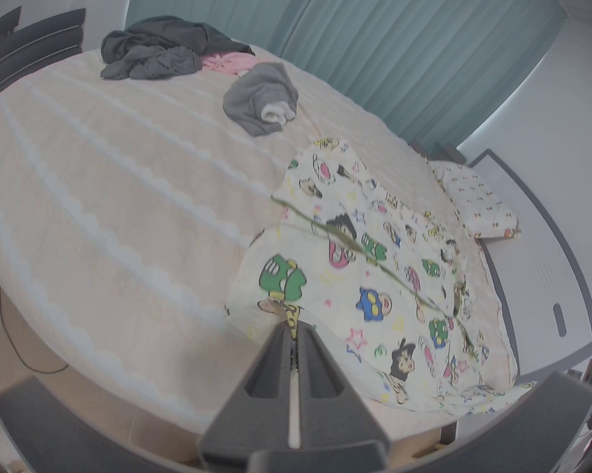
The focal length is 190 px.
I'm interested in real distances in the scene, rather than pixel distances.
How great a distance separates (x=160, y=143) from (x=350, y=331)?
316 millimetres

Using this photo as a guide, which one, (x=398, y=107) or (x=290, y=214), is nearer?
(x=290, y=214)

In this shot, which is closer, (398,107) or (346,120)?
(346,120)

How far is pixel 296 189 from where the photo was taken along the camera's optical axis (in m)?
0.249

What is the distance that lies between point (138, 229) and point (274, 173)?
0.185 meters

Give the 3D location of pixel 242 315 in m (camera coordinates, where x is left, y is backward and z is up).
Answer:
(0.043, -0.141, -0.063)

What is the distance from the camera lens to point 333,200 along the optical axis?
274 millimetres

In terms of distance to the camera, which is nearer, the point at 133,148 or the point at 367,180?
the point at 133,148

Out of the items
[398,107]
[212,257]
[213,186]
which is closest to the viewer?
[212,257]

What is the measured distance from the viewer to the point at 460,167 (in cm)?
99.2

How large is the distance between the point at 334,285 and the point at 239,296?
101 millimetres

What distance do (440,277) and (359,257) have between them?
0.834ft

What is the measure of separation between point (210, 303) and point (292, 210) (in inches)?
5.54

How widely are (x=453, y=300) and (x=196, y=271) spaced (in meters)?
0.474

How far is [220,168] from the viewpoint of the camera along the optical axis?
218mm

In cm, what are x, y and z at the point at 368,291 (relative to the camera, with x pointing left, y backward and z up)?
(-8.7, -21.5, -6.7)

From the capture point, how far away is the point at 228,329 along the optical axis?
5.39 inches

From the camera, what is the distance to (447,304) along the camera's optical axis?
311 millimetres

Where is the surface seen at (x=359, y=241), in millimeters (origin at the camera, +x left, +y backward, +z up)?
(-89, -257, -7)

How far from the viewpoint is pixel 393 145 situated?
80.1 cm

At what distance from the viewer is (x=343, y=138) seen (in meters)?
0.478

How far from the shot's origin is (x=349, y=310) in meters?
0.191

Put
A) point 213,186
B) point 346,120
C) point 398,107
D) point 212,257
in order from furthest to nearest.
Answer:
1. point 398,107
2. point 346,120
3. point 213,186
4. point 212,257
